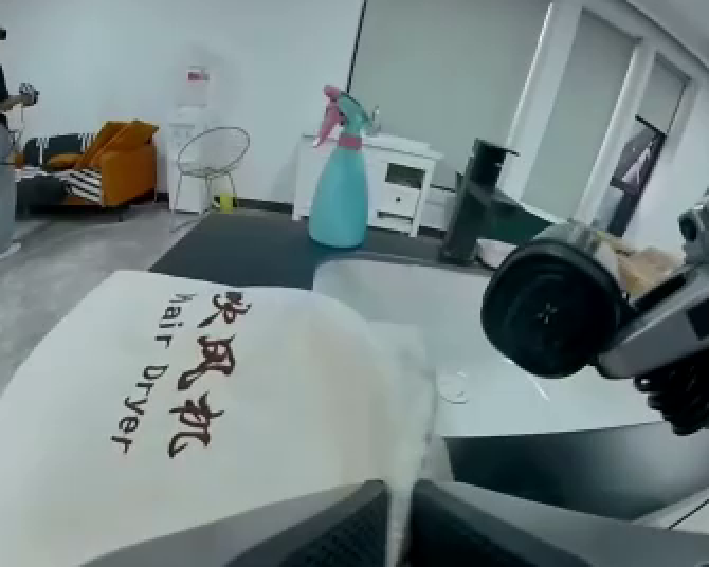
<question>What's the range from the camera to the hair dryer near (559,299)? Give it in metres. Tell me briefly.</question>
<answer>0.13 metres from the camera.</answer>
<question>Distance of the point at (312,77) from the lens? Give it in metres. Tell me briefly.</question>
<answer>The point at (312,77) sits about 2.40 metres away.</answer>
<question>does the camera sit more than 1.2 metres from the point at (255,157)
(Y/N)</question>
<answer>Y</answer>
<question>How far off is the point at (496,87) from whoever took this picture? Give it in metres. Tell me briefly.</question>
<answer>It's 2.45 metres away.</answer>
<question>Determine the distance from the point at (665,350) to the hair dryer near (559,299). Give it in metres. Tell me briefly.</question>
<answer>Just about 0.07 metres.</answer>
